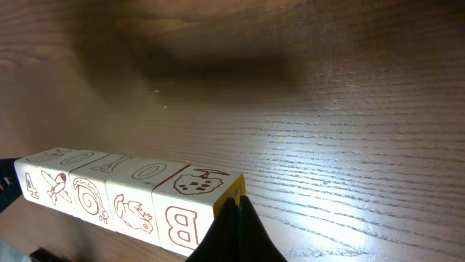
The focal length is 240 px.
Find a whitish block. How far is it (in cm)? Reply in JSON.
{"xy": [44, 168], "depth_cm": 14.0}
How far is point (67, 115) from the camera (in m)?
0.32
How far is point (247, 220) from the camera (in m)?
0.07
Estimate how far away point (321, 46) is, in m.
0.15
